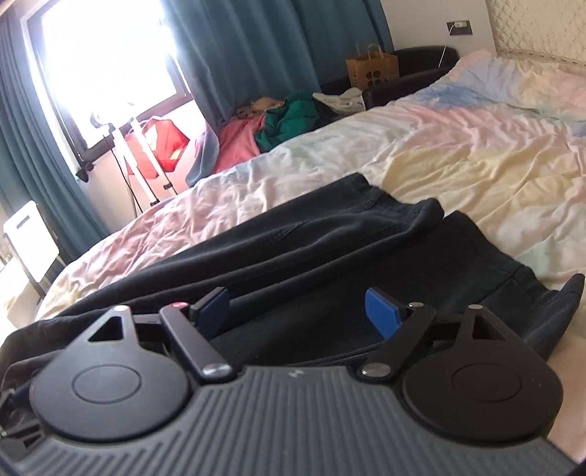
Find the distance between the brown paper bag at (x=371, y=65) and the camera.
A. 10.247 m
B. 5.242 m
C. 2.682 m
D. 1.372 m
D

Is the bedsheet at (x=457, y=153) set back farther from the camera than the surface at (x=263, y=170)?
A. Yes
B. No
B

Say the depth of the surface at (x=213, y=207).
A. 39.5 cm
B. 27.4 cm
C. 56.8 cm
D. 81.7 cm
C

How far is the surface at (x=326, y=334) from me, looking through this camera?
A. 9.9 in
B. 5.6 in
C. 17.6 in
A

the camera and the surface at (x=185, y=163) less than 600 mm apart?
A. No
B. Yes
A

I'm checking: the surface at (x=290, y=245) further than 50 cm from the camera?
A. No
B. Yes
A

